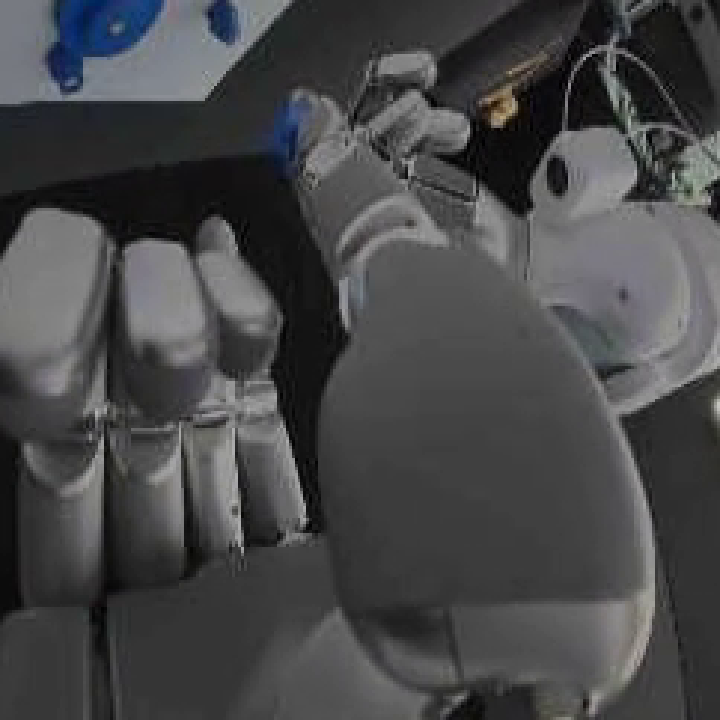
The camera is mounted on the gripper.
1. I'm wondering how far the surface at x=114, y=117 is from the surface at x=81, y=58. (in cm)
about 10.8 cm
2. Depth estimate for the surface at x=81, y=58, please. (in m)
about 0.161 m
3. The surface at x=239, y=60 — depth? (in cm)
about 30.1 cm
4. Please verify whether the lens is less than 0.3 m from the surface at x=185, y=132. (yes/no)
no
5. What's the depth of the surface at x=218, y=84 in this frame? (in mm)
about 316 mm
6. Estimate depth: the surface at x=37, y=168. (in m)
about 0.237 m
